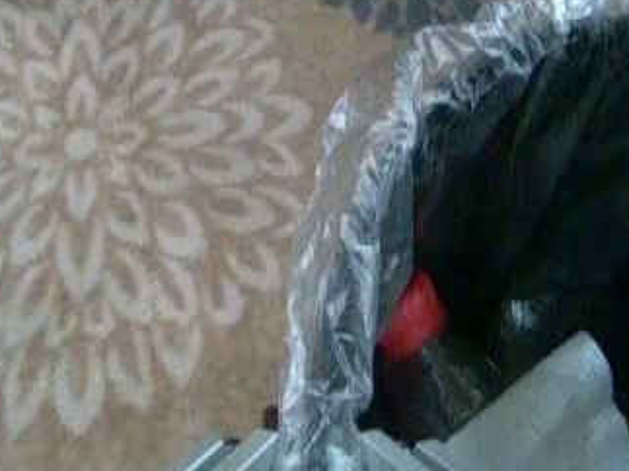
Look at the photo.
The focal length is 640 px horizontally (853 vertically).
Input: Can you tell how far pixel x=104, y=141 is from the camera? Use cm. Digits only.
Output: 60.2
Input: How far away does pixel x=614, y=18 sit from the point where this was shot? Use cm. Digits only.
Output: 20.2
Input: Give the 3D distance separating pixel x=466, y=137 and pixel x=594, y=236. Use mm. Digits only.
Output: 80
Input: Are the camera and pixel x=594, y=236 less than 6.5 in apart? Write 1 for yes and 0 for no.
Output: 0
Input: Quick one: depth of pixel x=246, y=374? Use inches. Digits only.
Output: 20.3
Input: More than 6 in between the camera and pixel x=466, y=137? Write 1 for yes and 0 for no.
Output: 1
